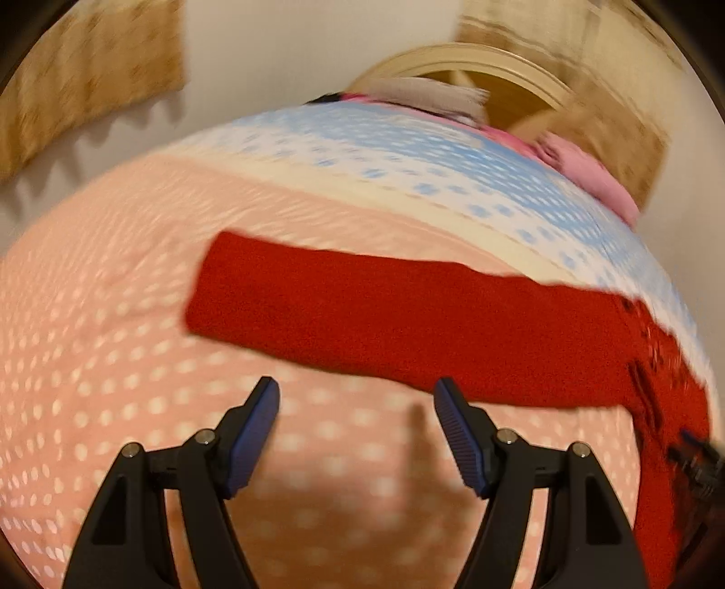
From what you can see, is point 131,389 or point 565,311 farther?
point 565,311

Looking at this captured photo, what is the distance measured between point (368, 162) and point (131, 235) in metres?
0.319

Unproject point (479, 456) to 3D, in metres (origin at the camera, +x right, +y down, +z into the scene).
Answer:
(0.036, 0.043, 0.067)

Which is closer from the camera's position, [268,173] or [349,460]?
[349,460]

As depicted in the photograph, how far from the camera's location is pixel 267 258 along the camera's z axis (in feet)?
0.616

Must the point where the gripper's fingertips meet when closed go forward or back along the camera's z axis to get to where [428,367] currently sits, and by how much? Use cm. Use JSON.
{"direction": "forward", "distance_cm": 2.1}

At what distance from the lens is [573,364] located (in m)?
0.170

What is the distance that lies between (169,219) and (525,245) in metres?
0.393

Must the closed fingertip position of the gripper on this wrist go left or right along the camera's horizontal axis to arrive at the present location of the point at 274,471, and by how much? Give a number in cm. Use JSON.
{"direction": "left", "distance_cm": 3.5}

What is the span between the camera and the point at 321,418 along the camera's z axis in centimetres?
12.6

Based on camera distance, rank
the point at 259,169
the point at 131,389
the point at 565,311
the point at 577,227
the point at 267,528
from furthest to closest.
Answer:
the point at 577,227 → the point at 259,169 → the point at 565,311 → the point at 131,389 → the point at 267,528

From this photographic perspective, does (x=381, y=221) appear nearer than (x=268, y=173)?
Yes

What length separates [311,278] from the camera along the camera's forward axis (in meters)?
0.183

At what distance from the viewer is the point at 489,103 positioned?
1120 millimetres

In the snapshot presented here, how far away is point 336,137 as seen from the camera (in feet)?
1.500

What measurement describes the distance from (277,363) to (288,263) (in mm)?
77

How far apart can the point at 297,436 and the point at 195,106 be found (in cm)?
164.3

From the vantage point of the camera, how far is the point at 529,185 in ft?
1.694

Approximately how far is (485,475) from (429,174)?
1.305ft

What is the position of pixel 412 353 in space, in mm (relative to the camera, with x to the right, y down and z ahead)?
(33, 26, 156)

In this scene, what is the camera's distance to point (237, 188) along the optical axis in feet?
0.884

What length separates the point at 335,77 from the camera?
1356mm

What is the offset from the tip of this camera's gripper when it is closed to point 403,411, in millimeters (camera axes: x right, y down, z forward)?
(25, 17, 3)

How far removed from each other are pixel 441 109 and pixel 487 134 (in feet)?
0.871

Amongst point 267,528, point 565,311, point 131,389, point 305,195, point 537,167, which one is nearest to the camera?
point 267,528

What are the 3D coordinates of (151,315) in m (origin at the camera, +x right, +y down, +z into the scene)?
(-0.133, 0.004, 0.146)

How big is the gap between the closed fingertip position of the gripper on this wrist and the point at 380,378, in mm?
21
